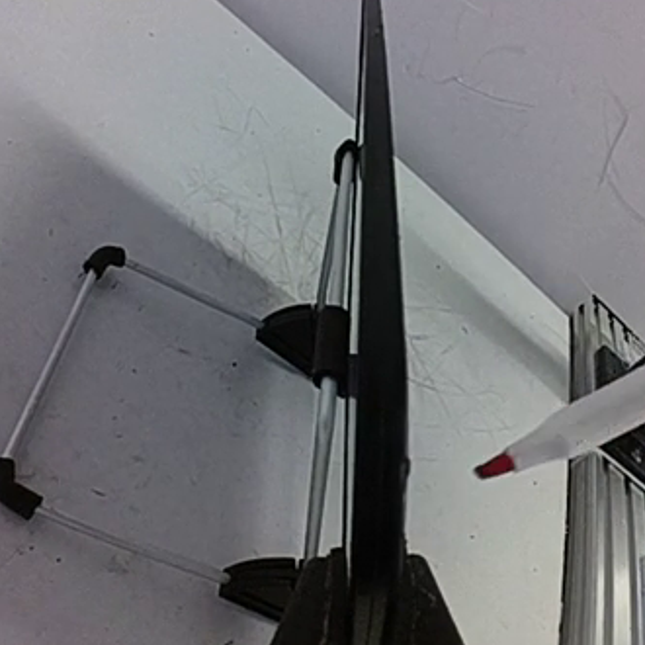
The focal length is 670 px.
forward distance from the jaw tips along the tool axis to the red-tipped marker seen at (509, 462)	12 millimeters.
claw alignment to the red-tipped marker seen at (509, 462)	Right 21 millimeters, up 13 millimeters.
